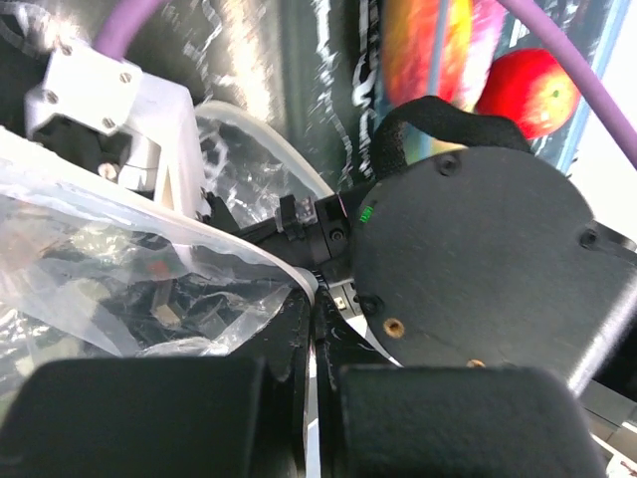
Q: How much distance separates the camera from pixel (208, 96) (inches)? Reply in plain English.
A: Looks like 8.3 inches.
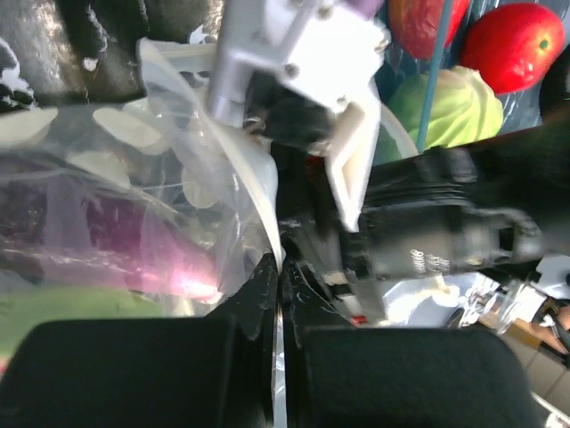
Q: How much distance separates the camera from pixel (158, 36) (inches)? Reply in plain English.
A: Looks like 6.7 inches.
